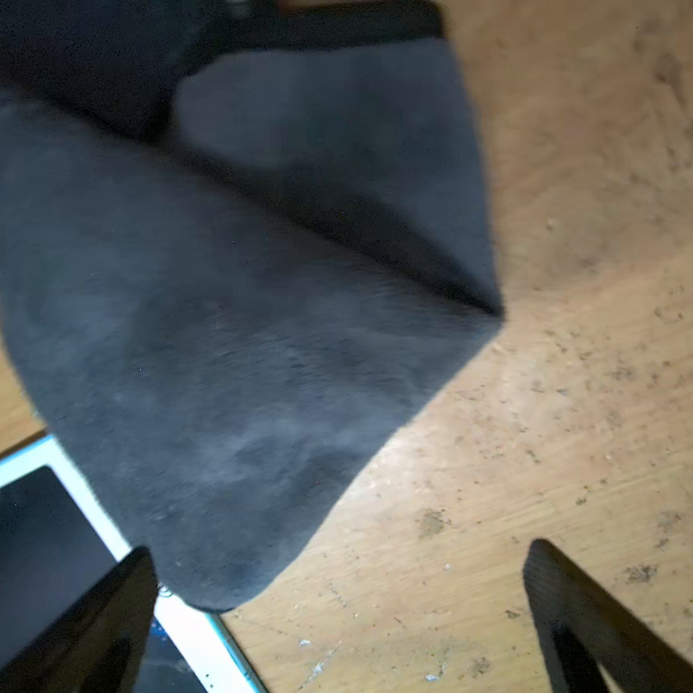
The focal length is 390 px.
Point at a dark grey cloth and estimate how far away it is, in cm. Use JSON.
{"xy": [334, 253], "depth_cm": 13.1}
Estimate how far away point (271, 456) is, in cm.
15.0
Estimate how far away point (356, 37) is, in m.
0.128
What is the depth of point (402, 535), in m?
0.179
